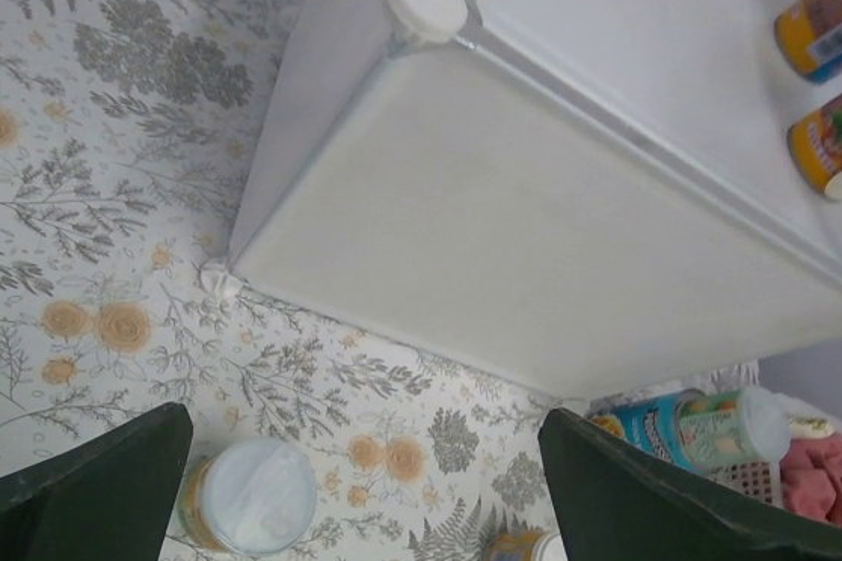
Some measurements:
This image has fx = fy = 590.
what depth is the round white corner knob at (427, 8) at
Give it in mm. From where the picture was taken, the round white corner knob at (427, 8) is about 225 mm away.
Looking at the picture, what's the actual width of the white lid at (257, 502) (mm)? In reality, the white lid at (257, 502) is 75 mm wide.
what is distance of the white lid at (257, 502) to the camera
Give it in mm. The white lid at (257, 502) appears at a camera distance of 370 mm.
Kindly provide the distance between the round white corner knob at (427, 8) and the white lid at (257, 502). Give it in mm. As the crow flies, the round white corner knob at (427, 8) to the white lid at (257, 502) is 287 mm.
